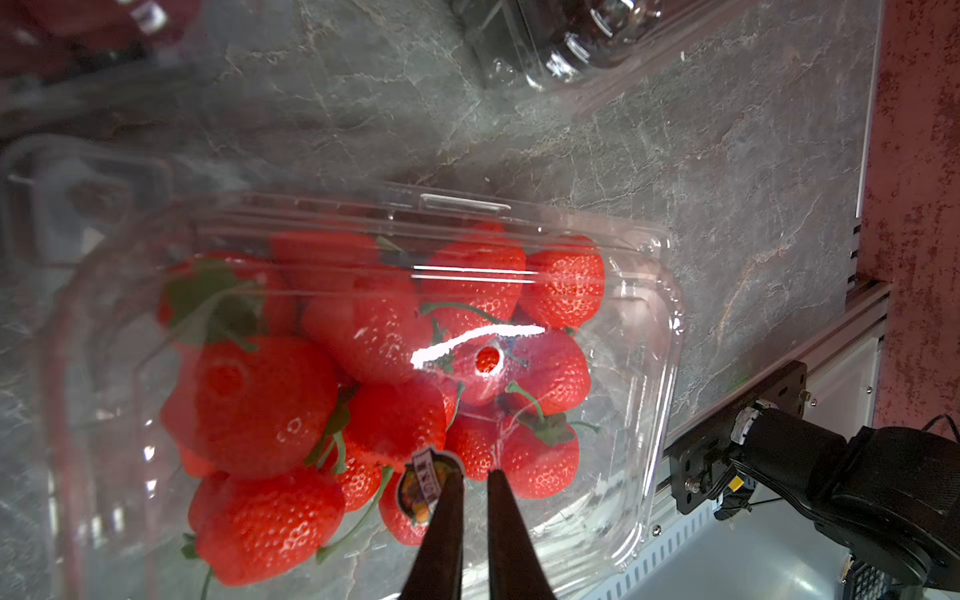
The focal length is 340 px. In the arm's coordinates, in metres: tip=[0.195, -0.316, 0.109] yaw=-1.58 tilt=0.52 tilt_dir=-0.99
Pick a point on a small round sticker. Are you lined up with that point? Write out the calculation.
Small round sticker: pixel (422, 488)
Spot straight below the gripper: (442, 433)
Error right in the image: about -0.014 m
Error up in the image: about 0.000 m
Image right, in the arm's axes = (cos(yaw), sin(yaw)) = (cos(-1.58), sin(-1.58)) = (-0.009, -1.000)
Image up, in the arm's axes = (-sin(yaw), cos(yaw)) = (1.000, -0.009)
Move = error right * image right + error up * image up = -0.014 * (-0.009, -1.000) + 0.000 * (1.000, -0.009) = (0.000, 0.014) m
New position = tip + move = (0.195, -0.316) + (0.000, 0.014) = (0.195, -0.302) m
Distance to move = sqrt(0.000^2 + 0.014^2) = 0.014 m
Lined up (within 0.02 m)? 0.014 < 0.02, so yes
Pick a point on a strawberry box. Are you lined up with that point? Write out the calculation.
Strawberry box: pixel (364, 338)
Spot straight below the gripper: (442, 433)
Error right in the image: about -0.024 m
Error up in the image: about 0.036 m
Image right, in the arm's axes = (cos(yaw), sin(yaw)) = (cos(-1.58), sin(-1.58)) = (-0.009, -1.000)
Image up, in the arm's axes = (-sin(yaw), cos(yaw)) = (1.000, -0.009)
Move = error right * image right + error up * image up = -0.024 * (-0.009, -1.000) + 0.036 * (1.000, -0.009) = (0.036, 0.024) m
New position = tip + move = (0.195, -0.316) + (0.036, 0.024) = (0.231, -0.292) m
Distance to move = sqrt(0.036^2 + 0.024^2) = 0.043 m
Lined up (within 0.02 m)? 0.043 >= 0.02, so no
